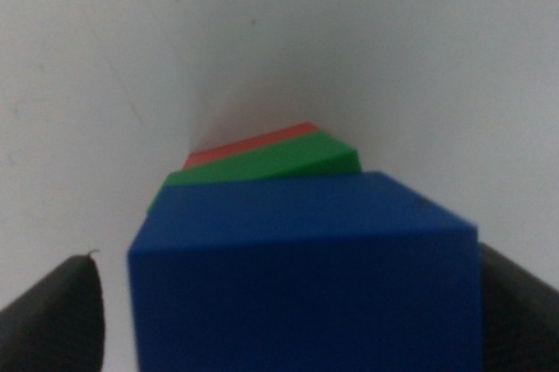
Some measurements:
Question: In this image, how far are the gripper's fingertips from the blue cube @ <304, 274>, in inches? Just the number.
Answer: 0.6

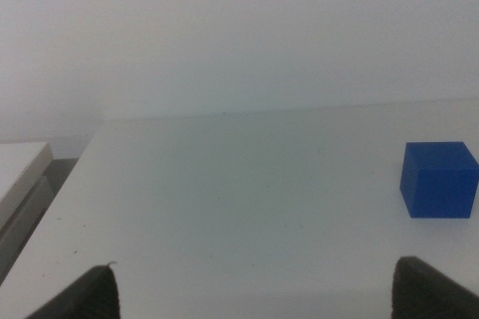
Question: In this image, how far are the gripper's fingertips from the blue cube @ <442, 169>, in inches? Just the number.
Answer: 12.3

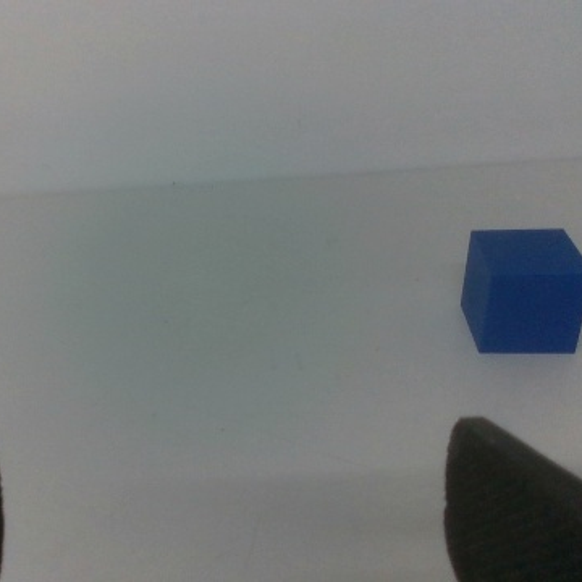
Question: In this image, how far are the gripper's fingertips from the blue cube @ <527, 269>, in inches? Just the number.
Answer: 12.4

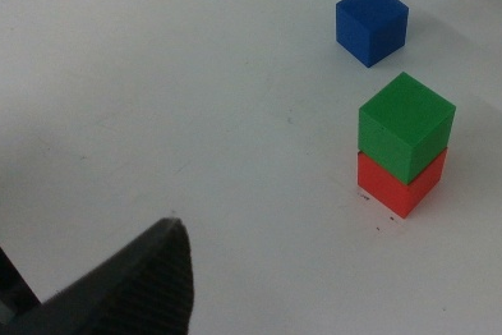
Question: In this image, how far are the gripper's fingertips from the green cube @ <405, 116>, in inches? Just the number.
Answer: 11.4

